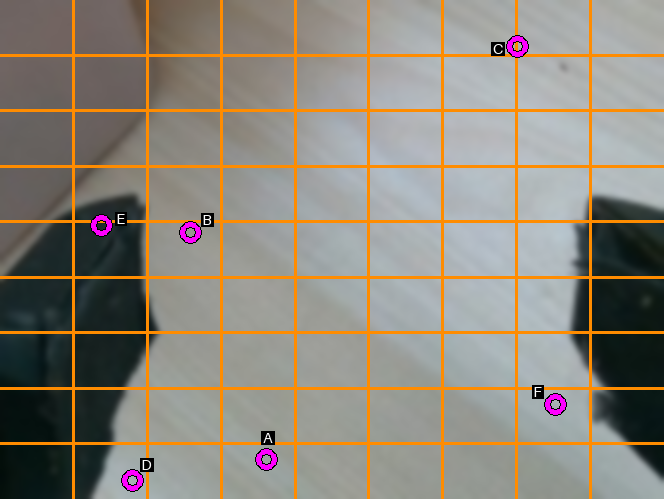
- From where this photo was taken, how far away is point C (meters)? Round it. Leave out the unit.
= 0.25
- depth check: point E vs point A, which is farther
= point A
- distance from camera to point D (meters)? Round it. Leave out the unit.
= 0.21
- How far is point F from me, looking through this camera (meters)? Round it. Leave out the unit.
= 0.22
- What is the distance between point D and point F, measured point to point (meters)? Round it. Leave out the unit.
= 0.12
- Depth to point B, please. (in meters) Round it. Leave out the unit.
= 0.23
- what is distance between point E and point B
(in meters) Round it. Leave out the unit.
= 0.14
